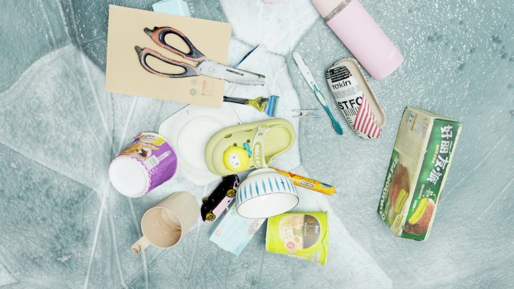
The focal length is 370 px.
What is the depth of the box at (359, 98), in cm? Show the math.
Edge pixels: (336, 62), (377, 138)
Physical size ≈ 16.7 cm
Size in pixels = √((377 - 336)² + (138 - 62)²) = 86 px
Depth = focal length × physical size / size in pixels = 370 × 16.7 / 86 = 71.8 cm
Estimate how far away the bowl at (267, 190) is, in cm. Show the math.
Edge pixels: (235, 197), (298, 198)
Physical size ≈ 11.7 cm
Size in pixels = √((298 - 235)² + (198 - 197)²) = 63 px
Depth = focal length × physical size / size in pixels = 370 × 11.7 / 63 = 68.7 cm
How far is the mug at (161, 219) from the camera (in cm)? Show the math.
Edge pixels: (131, 248), (198, 203)
Physical size ≈ 16.2 cm
Size in pixels = √((198 - 131)² + (248 - 203)²) = 81 px
Depth = focal length × physical size / size in pixels = 370 × 16.2 / 81 = 74.0 cm
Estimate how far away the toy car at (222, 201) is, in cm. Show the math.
Edge pixels: (239, 179), (201, 218)
Physical size ≈ 11.1 cm
Size in pixels = √((239 - 201)² + (218 - 179)²) = 54 px
Depth = focal length × physical size / size in pixels = 370 × 11.1 / 54 = 76.1 cm
